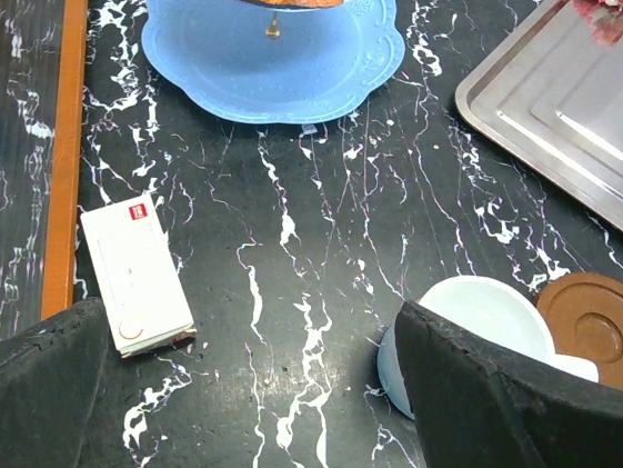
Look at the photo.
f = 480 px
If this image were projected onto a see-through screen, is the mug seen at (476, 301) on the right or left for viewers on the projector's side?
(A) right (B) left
A
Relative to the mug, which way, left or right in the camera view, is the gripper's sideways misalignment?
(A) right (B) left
B
